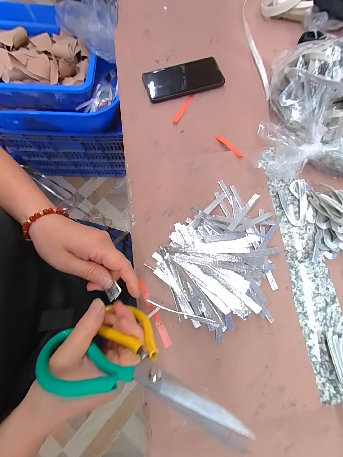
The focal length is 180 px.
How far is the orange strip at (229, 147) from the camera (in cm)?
34.6
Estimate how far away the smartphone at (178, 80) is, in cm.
38.9
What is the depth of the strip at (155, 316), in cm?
26.5
